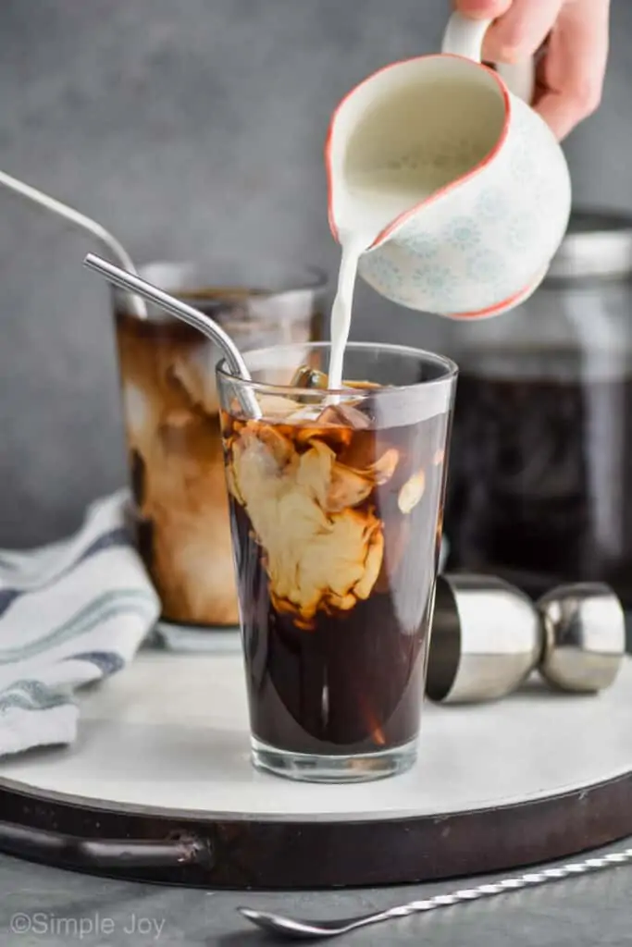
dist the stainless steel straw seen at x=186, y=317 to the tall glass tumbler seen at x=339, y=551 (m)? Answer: Around 0.100 m, point to point.
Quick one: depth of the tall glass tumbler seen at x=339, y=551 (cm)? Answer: Its depth is about 85.7 cm.
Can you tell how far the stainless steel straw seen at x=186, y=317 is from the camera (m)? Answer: I'd estimate 0.864 m.
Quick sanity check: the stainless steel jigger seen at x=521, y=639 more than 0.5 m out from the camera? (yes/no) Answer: yes
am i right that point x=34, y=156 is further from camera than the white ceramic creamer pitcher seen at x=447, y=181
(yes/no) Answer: yes
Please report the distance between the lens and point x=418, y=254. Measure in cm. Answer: 89.3 cm, roughly.
